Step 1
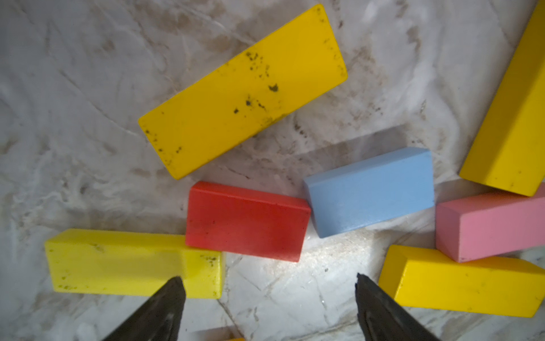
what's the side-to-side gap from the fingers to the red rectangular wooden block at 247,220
Left 0.011m.
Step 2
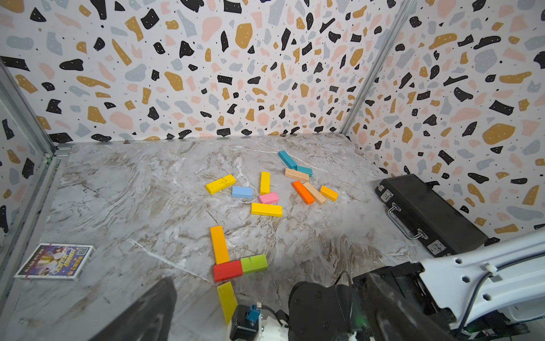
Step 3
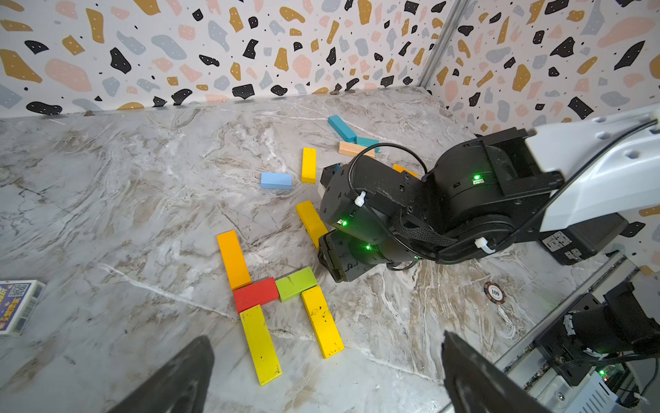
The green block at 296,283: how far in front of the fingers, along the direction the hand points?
Roughly 0.212m.
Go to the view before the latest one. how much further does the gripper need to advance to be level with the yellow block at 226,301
Roughly 0.170m.
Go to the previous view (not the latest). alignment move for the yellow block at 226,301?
Left 0.082m and down 0.283m.
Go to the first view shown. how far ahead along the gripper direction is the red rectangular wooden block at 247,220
Roughly 0.016m.
